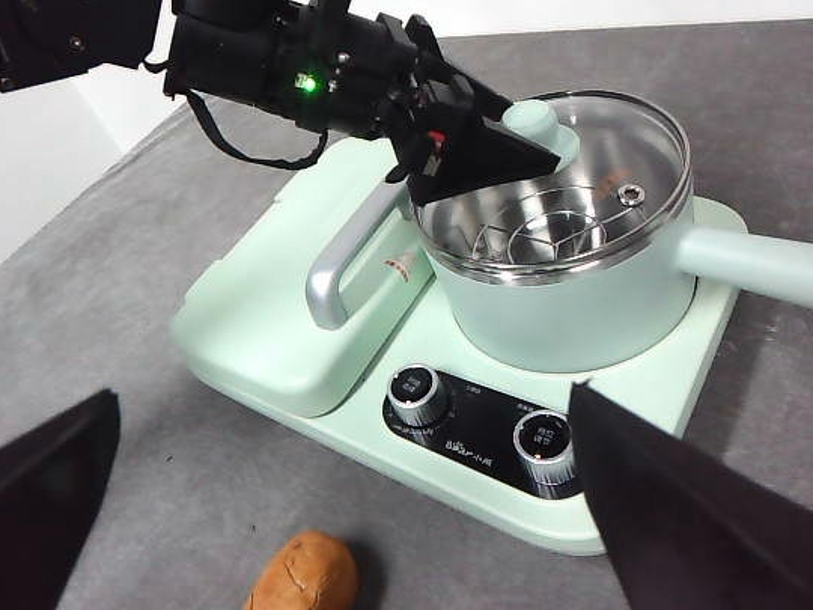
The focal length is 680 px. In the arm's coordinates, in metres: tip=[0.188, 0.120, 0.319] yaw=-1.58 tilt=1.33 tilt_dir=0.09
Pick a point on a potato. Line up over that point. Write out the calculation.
Potato: pixel (312, 573)
Going straight down, the gripper lands: below the picture
Gap right in the picture: about -0.123 m
Gap up in the picture: about 0.118 m
Picture right, in the arm's axes = (cos(yaw), sin(yaw)) = (cos(-1.58), sin(-1.58)) = (-0.009, -1.000)
Picture up, in the arm's axes = (-sin(yaw), cos(yaw)) = (1.000, -0.009)
Move = gap right * picture right + gap up * picture up = -0.123 * (-0.009, -1.000) + 0.118 * (1.000, -0.009) = (0.119, 0.122) m
New position = tip + move = (0.188, 0.120) + (0.119, 0.122) = (0.307, 0.242) m
Distance to move = sqrt(0.119^2 + 0.122^2) = 0.170 m
Lined up before moving (within 0.02 m)? 0.170 >= 0.02, so no
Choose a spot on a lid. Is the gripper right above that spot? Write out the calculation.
Lid: pixel (648, 176)
Going straight down, the gripper lands: below the picture
Gap right in the picture: about 0.119 m
Gap up in the picture: about 0.246 m
Picture right, in the arm's axes = (cos(yaw), sin(yaw)) = (cos(-1.58), sin(-1.58)) = (-0.009, -1.000)
Picture up, in the arm's axes = (-sin(yaw), cos(yaw)) = (1.000, -0.009)
Move = gap right * picture right + gap up * picture up = 0.119 * (-0.009, -1.000) + 0.246 * (1.000, -0.009) = (0.245, -0.121) m
New position = tip + move = (0.188, 0.120) + (0.245, -0.121) = (0.433, -0.001) m
Distance to move = sqrt(0.245^2 + (-0.121)^2) = 0.273 m
Lined up (within 0.02 m)? 0.273 >= 0.02, so no
